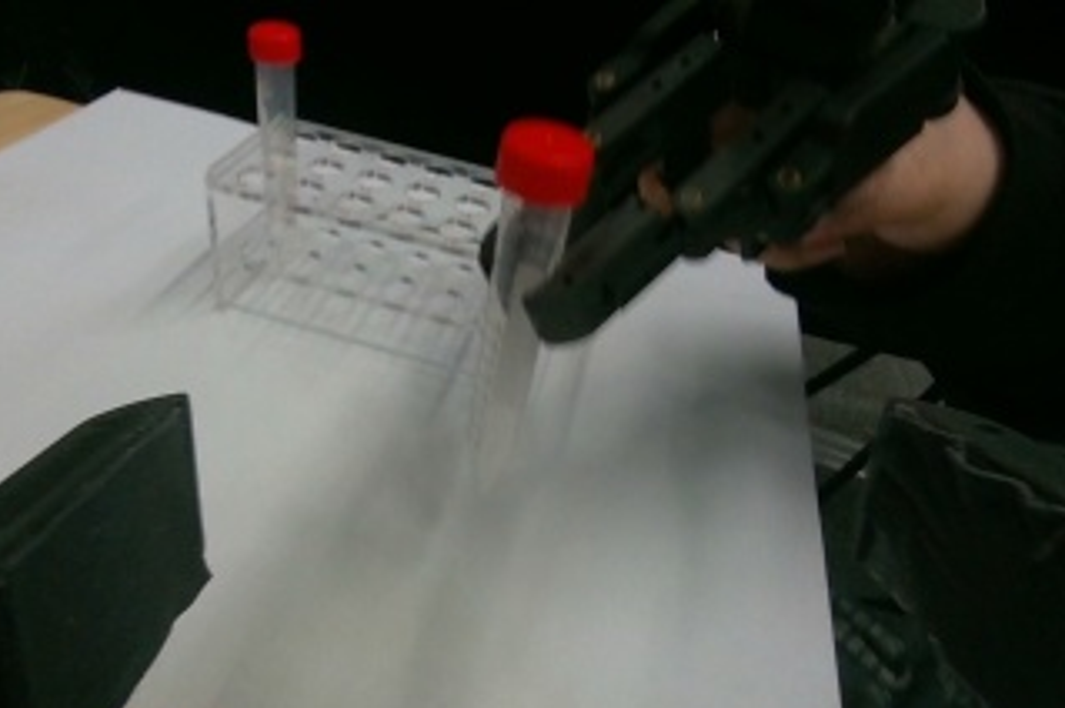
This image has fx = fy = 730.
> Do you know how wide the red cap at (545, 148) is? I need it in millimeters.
20 mm
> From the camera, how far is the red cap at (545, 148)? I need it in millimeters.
158 mm
